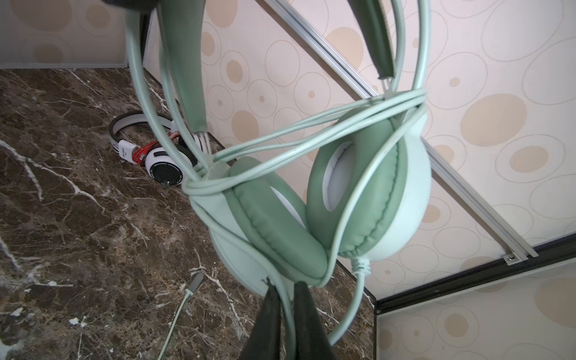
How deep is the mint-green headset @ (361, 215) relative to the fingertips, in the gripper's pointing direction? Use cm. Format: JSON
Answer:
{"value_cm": 3.2}
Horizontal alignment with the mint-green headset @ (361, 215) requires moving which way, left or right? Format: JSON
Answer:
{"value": "right"}
